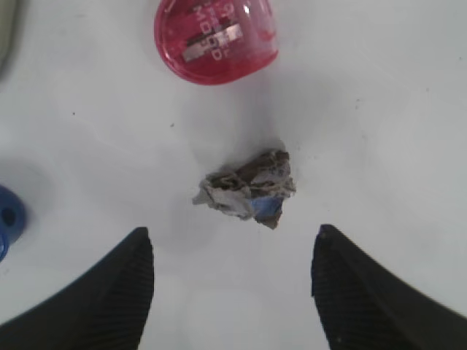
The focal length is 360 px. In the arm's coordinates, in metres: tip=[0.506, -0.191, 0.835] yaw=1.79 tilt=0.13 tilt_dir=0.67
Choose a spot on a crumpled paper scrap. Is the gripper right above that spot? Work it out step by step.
Crumpled paper scrap: pixel (246, 191)
Going straight down, the gripper lands at: (226, 188)
Error right in the picture ≈ 0.007 m
Error up in the picture ≈ 0.005 m
Picture right, in the arm's axes = (cos(yaw), sin(yaw)) = (cos(1.79), sin(1.79)) = (-0.217, 0.976)
Picture up, in the arm's axes = (-sin(yaw), cos(yaw)) = (-0.976, -0.217)
Move = error right × picture right + error up × picture up = 0.007 × (-0.217, 0.976) + 0.005 × (-0.976, -0.217) = (-0.006, 0.006) m
New position = tip + move = (0.506, -0.191) + (-0.006, 0.006) = (0.500, -0.185) m
Distance to move = √((-0.006)² + 0.006²) = 0.008 m
Lined up (within 0.02 m)? 0.008 < 0.02, so yes
